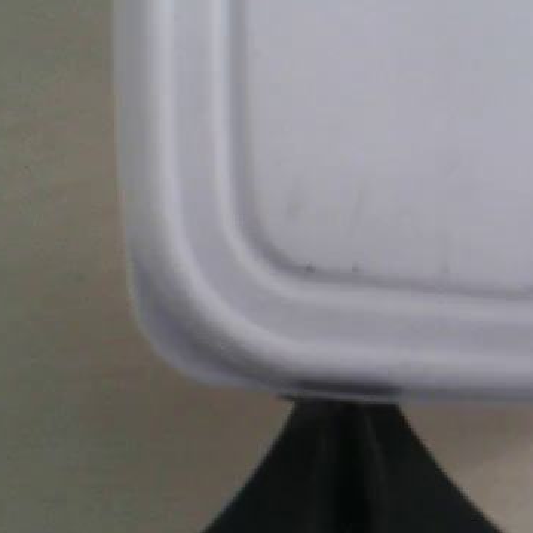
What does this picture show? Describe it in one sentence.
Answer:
A close-up view of the rounded corner of a white, lid-like object with a raised rim, above a plain beige surface, with a dark gripper at the bottom edge.
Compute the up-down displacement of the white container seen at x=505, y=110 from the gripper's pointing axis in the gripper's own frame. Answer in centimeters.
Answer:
up: 3.9 cm
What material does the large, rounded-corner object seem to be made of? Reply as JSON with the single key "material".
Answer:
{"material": "plastic"}
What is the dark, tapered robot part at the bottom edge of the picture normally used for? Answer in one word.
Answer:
Gripping
